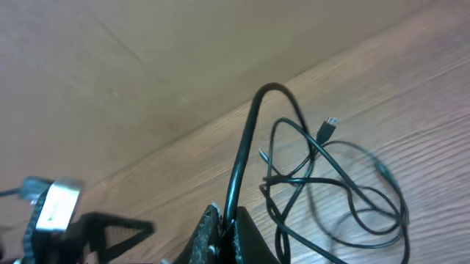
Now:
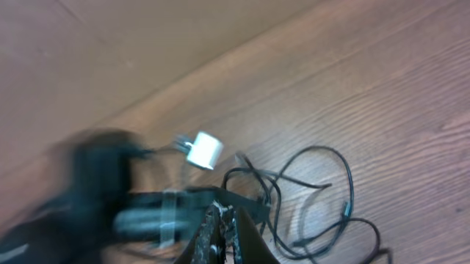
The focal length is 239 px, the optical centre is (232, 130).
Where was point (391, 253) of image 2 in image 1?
out of view
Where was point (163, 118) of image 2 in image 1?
[211, 150]
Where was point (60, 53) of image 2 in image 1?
[126, 92]
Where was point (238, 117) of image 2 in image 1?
[286, 152]
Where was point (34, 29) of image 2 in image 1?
[108, 74]
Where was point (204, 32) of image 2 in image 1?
[253, 69]
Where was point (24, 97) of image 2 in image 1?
[93, 130]
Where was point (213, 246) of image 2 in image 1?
on the gripper
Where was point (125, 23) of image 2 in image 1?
[182, 64]
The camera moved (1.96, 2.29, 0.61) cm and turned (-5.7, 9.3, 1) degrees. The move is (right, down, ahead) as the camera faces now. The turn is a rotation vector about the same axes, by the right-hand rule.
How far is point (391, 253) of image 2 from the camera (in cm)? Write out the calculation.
Match in image 1: out of view, so can't triangulate
Depth ~ 36.4 cm
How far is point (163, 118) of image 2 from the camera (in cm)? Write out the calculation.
Match in image 1: (211, 150)
Lens distortion: small
With the camera's turn undone = (211, 150) rotated by (5.7, -9.3, -1) degrees = (171, 127)
Parallax in y = 127 - 118 = 9 px, too small to triangulate
Depth ~ 59.3 cm
